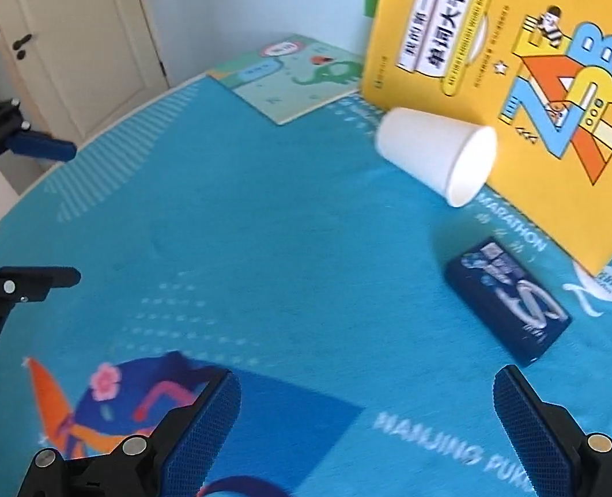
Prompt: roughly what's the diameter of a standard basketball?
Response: A standard basketball is about 24 cm across.

Prompt: I'm trying to figure out how much farther back the spot at 111,110 is than the small dark blue box located at 509,299. Any idea? Tell me briefly.
Response: 157.8 centimetres more distance.

Prompt: How big is the depth gap between the green picture book located at 298,76 and the spot located at 547,93? Tell me briefly.
Response: 24.1 centimetres, approximately.

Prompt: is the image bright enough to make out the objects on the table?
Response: Yes, bright enough

Prompt: The spot at 204,235 or the white paper cup located at 438,156: which one is nearer the camera? Tell me briefly.
Response: Should be the white paper cup located at 438,156.

Prompt: Determine the distance from the white paper cup located at 438,156 to the spot located at 547,93. Tell me briefly.
Response: Approximately 10.7 centimetres.

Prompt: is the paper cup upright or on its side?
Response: On its side

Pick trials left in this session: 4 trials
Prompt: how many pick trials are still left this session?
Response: 4 trials

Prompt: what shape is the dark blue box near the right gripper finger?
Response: It's a rectangular block.

